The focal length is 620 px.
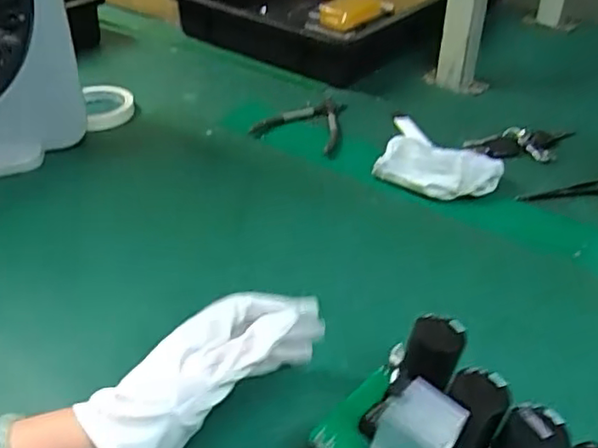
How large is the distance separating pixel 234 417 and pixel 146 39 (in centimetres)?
72.5

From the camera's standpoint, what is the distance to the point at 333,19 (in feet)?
3.362

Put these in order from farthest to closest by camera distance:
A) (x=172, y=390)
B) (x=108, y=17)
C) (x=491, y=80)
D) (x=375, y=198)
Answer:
(x=108, y=17) → (x=491, y=80) → (x=375, y=198) → (x=172, y=390)

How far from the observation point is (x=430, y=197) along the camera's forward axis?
649 mm

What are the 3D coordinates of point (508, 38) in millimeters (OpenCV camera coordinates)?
(351, -311, 1028)

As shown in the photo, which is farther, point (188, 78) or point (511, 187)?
point (188, 78)

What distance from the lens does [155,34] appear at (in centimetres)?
99.2

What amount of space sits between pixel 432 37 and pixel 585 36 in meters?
0.311

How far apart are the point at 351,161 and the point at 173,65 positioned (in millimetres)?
359

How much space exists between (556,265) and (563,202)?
10.9 cm

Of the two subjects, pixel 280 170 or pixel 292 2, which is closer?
pixel 280 170

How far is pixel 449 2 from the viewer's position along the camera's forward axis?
0.823 m

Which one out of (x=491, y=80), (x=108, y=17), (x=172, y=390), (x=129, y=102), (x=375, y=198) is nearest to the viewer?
(x=172, y=390)

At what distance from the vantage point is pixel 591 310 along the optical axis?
0.524m

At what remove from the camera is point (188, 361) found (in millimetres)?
368

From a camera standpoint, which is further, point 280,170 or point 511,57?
point 511,57

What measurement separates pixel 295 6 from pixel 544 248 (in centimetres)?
70.2

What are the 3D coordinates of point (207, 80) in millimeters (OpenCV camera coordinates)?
(-130, -205, 870)

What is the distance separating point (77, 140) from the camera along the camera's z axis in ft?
2.352

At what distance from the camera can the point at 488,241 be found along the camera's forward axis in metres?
0.604

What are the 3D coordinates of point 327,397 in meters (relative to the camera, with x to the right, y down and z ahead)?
(0.020, 0.122, 0.441)

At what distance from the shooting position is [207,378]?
1.201 feet

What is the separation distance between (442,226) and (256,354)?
0.304 meters
